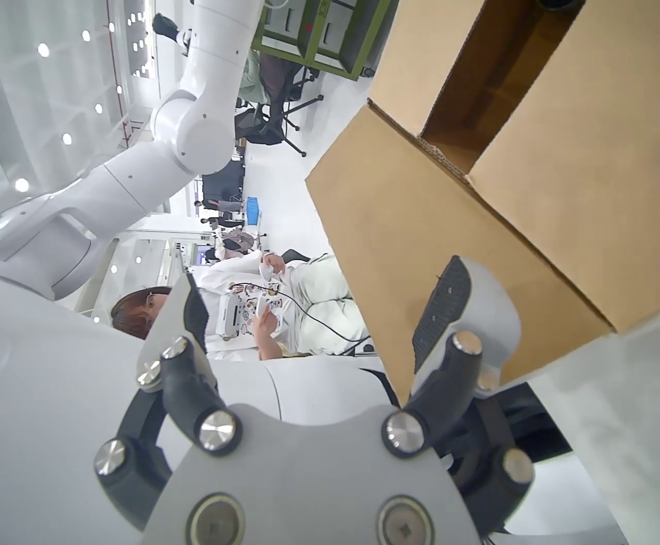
From the spot at pixel 129,260, how far is the spot at pixel 388,270, in millimetres?
6471 millimeters
How far do you reckon the spot at pixel 405,335 is from the spot at pixel 92,385, in millimetres?
269 millimeters
I'm trying to figure out how much farther back the spot at pixel 81,92 is than the spot at pixel 92,385. Any idea, in millimetres?
3929 millimeters
Need to know the nearer one: the spot at pixel 129,260 or the spot at pixel 481,127.
The spot at pixel 481,127
The spot at pixel 388,270 or the spot at pixel 473,243, farther from camera?
The spot at pixel 388,270
Checking: how far is the spot at pixel 405,335 from my camera right now, in millimetres?
181 millimeters
